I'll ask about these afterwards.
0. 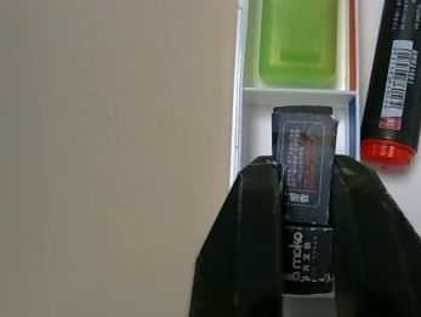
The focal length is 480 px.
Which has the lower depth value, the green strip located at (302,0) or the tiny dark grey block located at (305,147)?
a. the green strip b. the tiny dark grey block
b.
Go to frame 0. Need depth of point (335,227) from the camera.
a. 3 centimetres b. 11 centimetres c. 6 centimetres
b.
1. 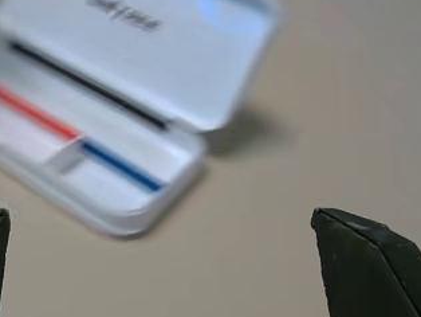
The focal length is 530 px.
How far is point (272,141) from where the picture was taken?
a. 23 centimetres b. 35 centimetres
b.
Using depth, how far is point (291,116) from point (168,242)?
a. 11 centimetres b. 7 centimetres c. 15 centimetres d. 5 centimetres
c.
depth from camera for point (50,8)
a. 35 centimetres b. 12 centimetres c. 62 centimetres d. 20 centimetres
a.
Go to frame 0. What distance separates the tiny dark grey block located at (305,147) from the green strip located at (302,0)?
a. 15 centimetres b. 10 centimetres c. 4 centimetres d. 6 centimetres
d.
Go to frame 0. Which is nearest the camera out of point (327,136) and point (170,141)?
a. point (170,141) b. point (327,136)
b.
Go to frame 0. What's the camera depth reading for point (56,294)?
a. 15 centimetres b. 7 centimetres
a.
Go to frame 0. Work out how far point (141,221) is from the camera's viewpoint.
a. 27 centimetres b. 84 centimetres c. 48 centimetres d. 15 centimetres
d.
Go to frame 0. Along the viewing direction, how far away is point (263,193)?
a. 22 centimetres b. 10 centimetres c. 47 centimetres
b.
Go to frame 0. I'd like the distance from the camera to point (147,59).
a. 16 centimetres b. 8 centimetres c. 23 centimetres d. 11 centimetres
a.
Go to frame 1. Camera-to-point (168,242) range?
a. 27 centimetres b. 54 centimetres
a.
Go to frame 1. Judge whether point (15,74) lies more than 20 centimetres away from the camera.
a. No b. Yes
b.
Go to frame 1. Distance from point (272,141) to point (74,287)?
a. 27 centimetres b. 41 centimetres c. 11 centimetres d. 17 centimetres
d.
